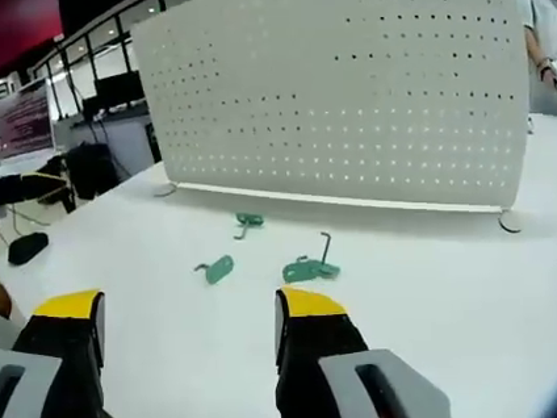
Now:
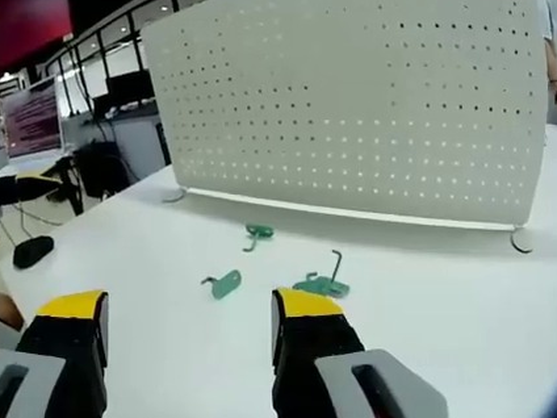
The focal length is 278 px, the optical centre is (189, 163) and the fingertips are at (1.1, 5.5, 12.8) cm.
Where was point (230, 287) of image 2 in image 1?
[223, 272]
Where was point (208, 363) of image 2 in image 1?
[204, 348]
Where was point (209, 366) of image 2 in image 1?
[205, 350]
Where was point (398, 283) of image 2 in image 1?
[388, 264]
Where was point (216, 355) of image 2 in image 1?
[211, 339]
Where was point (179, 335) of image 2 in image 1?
[174, 322]
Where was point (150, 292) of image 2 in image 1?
[144, 282]
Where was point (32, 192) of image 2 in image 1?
[29, 189]
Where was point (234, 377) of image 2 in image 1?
[231, 361]
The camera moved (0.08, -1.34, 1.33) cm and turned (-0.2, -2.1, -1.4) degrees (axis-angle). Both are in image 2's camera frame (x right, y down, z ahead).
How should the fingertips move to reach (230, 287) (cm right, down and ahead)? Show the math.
Same point in image 1: (223, 272)
Lens distortion: too large to triangulate
Estimated depth ≈ 31.0 cm
Right of the camera ≈ 4.9 cm
Down from the camera ≈ 15.0 cm
From the fingertips = (right, down, depth) - fingertips = (4.9, 15.0, 31.0) - (1.1, 5.5, 12.8) = (3.8, 9.5, 18.2) cm
If I closed now, would that point be between the fingertips? no
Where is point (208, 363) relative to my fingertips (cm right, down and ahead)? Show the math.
Same point in image 1: (204, 348)
Lens distortion: too large to triangulate
Estimated depth ≈ 21.9 cm
Right of the camera ≈ 1.8 cm
Down from the camera ≈ 19.4 cm
From the fingertips = (right, down, depth) - fingertips = (1.8, 19.4, 21.9) - (1.1, 5.5, 12.8) = (0.7, 13.9, 9.1) cm
If I closed now, would that point be between the fingertips? no
